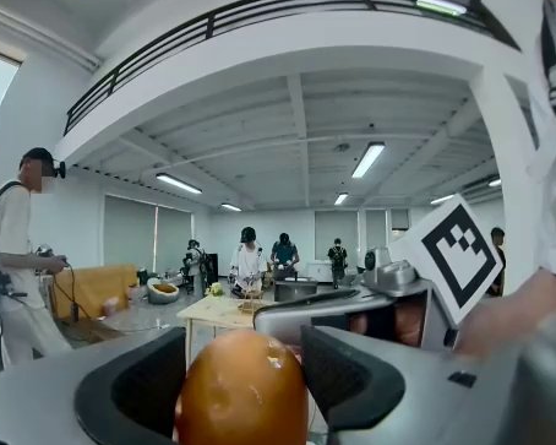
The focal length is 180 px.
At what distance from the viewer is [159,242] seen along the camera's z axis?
13.758 ft

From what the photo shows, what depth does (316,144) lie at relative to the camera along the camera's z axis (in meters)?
2.456

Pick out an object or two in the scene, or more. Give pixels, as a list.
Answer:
- glossy brown egg-shaped food [243,413]

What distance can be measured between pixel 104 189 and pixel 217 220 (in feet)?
11.505

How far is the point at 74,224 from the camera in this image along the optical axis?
1.979m

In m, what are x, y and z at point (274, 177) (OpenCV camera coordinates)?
(-0.047, -0.894, 3.645)

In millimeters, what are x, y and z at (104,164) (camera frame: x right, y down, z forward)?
(-2798, -1055, 2203)

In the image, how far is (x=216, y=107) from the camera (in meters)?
1.605

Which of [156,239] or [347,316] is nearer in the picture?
[347,316]

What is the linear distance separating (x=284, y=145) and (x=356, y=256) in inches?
174.21

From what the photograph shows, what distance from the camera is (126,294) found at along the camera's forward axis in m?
2.831

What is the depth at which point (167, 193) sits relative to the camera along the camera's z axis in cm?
439.9

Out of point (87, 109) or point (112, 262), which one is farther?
point (112, 262)

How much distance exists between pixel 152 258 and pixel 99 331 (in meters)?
2.593

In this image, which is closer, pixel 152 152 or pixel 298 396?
pixel 298 396

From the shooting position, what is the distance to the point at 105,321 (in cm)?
200.0

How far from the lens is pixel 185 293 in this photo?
13.838 ft

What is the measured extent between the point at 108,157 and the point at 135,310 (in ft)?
9.443
